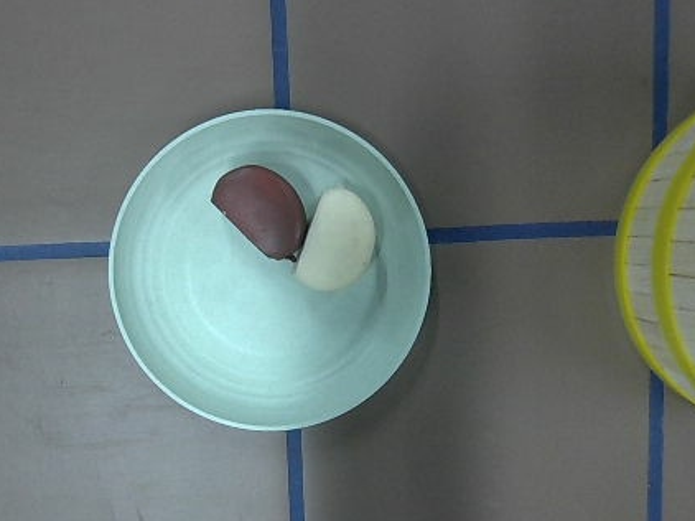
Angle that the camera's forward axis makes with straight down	5 deg
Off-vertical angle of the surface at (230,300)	89 deg
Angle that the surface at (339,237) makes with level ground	7 deg
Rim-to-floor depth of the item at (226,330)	2.4 centimeters
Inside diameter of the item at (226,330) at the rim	19.0 centimeters
